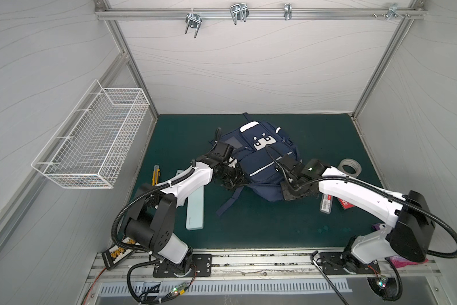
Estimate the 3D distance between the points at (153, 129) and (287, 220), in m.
0.864
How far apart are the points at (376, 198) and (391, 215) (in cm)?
4.6
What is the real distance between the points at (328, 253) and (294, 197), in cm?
26.9
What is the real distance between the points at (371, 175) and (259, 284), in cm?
69.2
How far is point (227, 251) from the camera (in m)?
0.801
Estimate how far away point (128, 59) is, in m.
0.953
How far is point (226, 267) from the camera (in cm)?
75.8
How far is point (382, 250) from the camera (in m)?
0.541
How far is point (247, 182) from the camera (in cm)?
85.2
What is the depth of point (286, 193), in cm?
72.9
